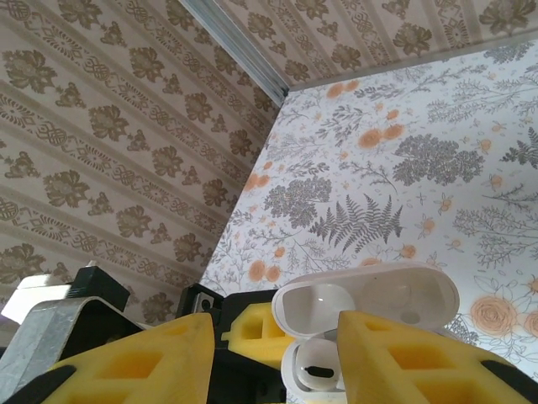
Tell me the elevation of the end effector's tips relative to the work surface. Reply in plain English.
The drop is 340 mm.
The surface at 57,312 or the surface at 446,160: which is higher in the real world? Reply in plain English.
It's the surface at 57,312.
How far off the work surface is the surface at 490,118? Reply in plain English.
Its height is 0 mm.
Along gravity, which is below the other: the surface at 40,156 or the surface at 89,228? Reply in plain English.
The surface at 89,228 is lower.
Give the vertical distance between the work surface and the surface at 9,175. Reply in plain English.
It's 368 mm up.
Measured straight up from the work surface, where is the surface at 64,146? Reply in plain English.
Its height is 328 mm.
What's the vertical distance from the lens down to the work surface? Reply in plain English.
The camera is at 416 mm.
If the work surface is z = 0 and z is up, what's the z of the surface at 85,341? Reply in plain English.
Its height is 368 mm.
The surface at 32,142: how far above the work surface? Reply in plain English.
Its height is 368 mm.
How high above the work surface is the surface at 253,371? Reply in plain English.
Its height is 290 mm.
